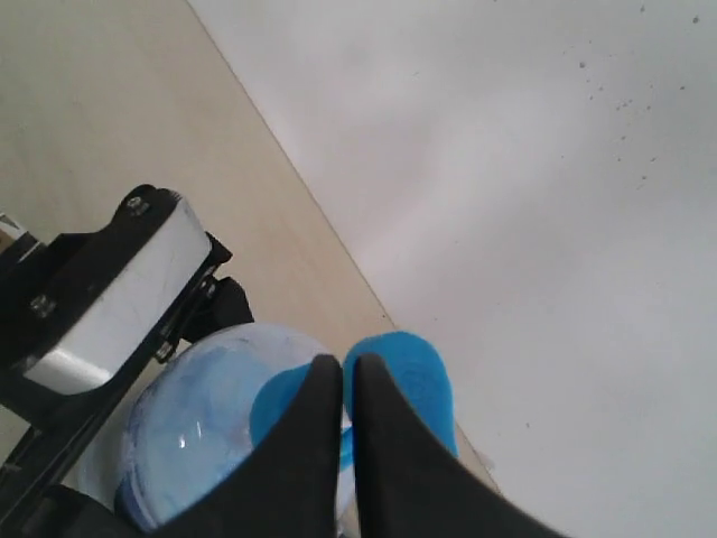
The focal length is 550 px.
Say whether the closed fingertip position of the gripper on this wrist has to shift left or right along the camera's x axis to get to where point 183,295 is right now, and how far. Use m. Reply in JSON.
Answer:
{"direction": "left", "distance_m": 0.065}

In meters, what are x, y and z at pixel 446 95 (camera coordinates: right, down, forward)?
(0.075, -0.125, 0.463)

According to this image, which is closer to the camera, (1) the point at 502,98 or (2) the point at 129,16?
(1) the point at 502,98

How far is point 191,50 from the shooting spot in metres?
0.62

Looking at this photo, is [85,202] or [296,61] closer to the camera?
[85,202]

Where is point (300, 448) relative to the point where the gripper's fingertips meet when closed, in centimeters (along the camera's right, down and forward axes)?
(-0.7, -0.3, -4.1)

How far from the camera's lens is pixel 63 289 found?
17.2cm

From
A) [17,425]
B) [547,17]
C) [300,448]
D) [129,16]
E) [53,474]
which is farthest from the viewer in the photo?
[129,16]

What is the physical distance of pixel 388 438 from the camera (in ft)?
0.27

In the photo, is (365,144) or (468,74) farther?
(365,144)

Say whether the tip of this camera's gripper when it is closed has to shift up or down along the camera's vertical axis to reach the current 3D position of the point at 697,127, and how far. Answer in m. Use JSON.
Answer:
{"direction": "up", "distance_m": 0.107}

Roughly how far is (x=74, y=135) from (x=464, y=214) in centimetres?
33.1

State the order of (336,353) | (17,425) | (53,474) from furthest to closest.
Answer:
(336,353) → (17,425) → (53,474)

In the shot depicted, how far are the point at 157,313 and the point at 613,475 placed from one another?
407 millimetres

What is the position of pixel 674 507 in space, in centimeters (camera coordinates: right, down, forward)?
(24.0, 19.8, 41.9)

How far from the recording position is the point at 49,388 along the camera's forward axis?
0.17 metres

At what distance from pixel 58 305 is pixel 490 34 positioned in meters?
0.37

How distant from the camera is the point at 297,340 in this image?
241 millimetres

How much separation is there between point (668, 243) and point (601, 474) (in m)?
0.20

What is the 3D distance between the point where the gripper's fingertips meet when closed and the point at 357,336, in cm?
40.9

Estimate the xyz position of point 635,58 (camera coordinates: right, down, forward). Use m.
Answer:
(0.184, -0.123, 0.368)

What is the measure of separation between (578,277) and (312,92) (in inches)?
12.26

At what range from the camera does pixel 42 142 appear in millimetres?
433

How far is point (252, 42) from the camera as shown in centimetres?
60.0

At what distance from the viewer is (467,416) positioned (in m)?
0.53

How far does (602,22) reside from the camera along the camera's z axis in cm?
37.6

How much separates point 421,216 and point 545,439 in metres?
0.22
